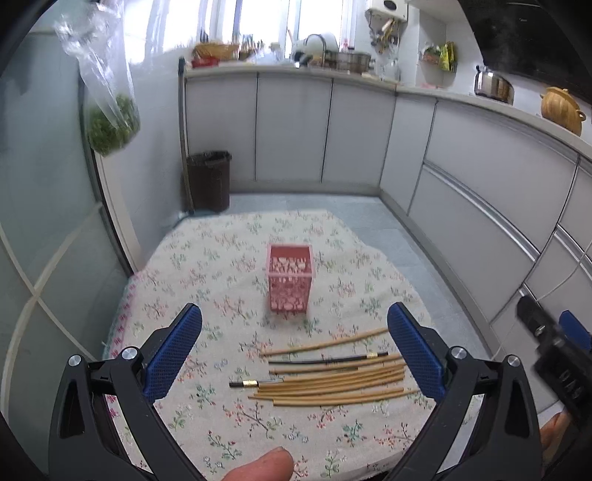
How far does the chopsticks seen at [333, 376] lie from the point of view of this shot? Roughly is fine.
approximately 12 inches
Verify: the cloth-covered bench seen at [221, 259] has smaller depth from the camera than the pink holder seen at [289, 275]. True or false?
false
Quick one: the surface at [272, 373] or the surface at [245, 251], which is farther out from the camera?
the surface at [245, 251]
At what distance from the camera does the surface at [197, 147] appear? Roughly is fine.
approximately 45 inches
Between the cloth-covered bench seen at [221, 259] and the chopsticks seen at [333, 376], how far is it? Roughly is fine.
approximately 13 inches
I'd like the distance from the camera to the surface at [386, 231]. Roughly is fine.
approximately 46 inches
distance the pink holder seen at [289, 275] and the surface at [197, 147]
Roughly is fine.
approximately 45 inches
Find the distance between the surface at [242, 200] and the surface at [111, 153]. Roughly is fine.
approximately 42 inches
